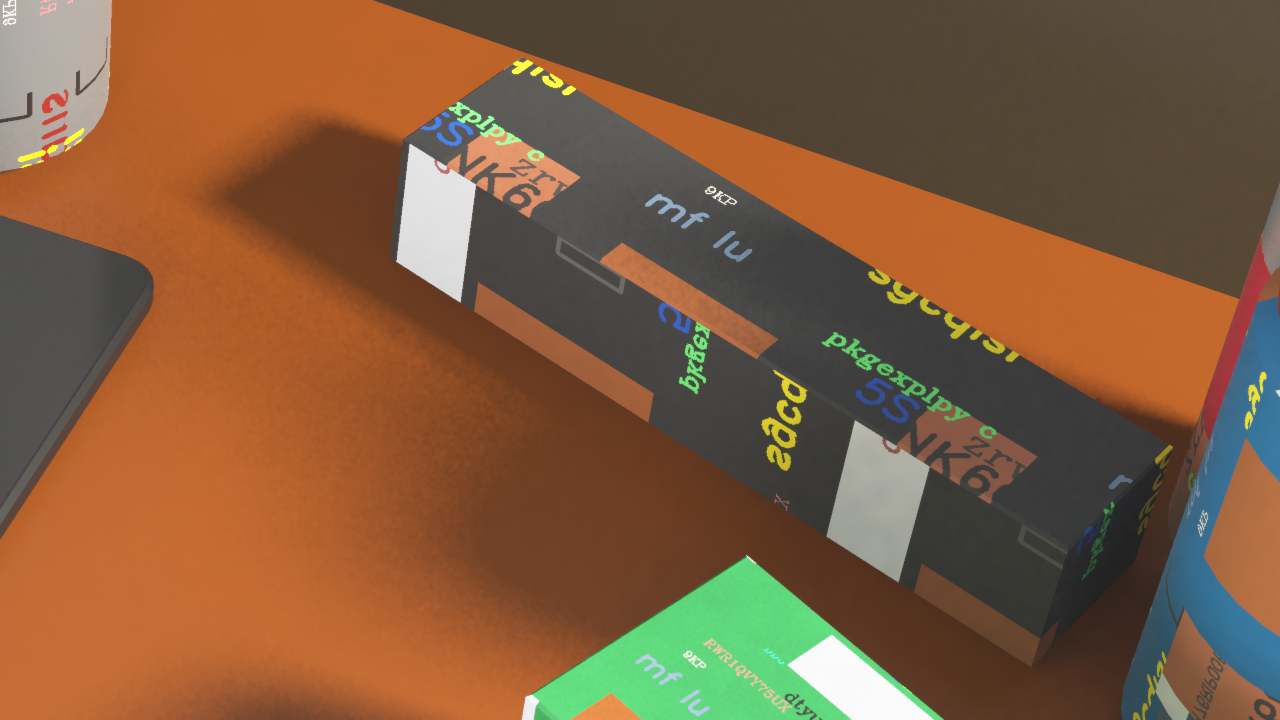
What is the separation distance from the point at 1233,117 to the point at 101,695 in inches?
16.82

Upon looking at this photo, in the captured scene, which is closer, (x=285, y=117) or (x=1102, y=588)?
(x=1102, y=588)

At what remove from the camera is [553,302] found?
0.839 m

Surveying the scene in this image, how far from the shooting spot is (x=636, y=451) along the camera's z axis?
2.733ft

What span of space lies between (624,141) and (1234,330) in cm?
15.9

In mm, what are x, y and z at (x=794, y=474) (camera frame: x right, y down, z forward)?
(37, 27, 816)

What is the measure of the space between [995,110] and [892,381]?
0.273m

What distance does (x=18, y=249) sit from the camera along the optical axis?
84.4 centimetres

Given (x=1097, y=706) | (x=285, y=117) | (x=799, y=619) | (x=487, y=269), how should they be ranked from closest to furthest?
(x=799, y=619)
(x=1097, y=706)
(x=487, y=269)
(x=285, y=117)

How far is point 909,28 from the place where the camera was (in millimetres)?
1051

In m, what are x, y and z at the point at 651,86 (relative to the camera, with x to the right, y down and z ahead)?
(0.004, -0.087, 1.102)

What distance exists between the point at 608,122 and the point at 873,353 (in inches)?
3.85

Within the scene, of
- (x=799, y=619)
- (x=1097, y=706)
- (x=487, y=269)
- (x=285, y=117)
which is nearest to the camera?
(x=799, y=619)

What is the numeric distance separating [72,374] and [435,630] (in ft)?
0.360

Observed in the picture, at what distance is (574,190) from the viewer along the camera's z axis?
837mm

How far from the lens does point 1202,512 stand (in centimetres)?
73.0

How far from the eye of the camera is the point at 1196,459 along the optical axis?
0.818m

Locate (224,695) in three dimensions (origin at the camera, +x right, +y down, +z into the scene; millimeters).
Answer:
(-92, 74, 761)

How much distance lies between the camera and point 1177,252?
1068 millimetres

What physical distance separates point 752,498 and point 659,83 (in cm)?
30.0

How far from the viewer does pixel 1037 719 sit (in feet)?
2.584
